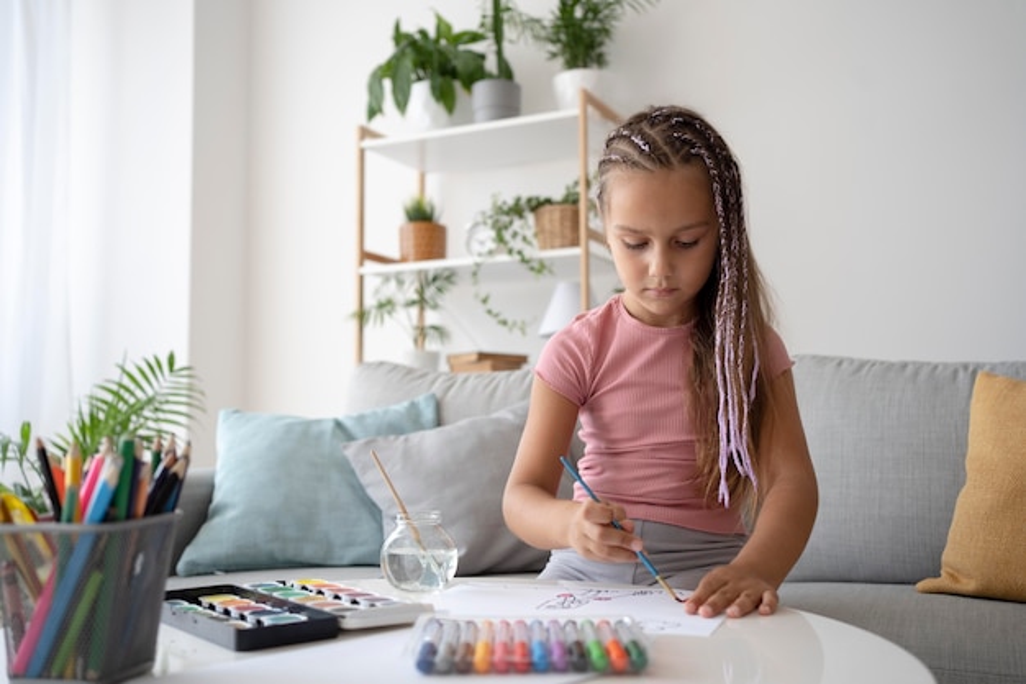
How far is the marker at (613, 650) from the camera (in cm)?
70.8
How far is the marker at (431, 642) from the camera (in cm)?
70.3
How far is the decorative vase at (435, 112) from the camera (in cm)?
310.0
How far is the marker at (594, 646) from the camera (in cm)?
70.3
